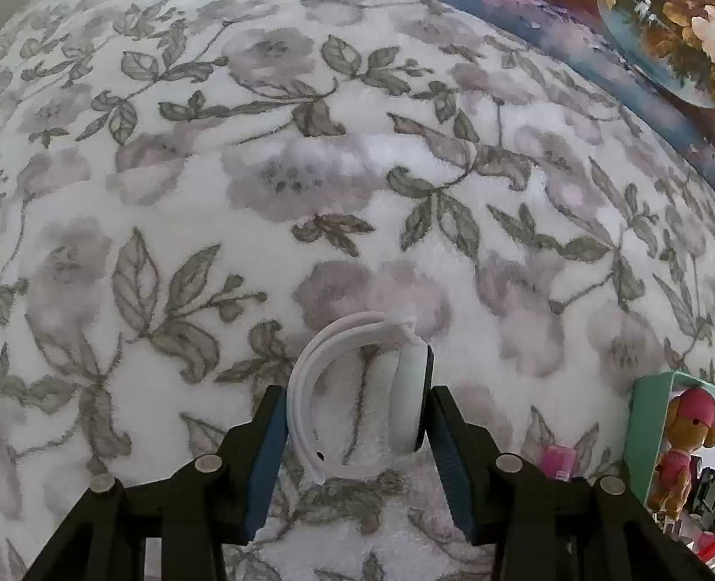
Operator: How far away from the viewer does pixel (489,137) sit?
Robot: 20.0 cm.
Operator: How much more distant from the viewpoint is pixel (196,203) than pixel (605,558)?
Robot: 11.6 cm.
Operator: From the camera's point of view, is pixel (396,85) or pixel (213,181) farther away?
Robot: Pixel (396,85).
Operator: Depth of pixel (149,101) from the viewer?
Robot: 17.8 cm.
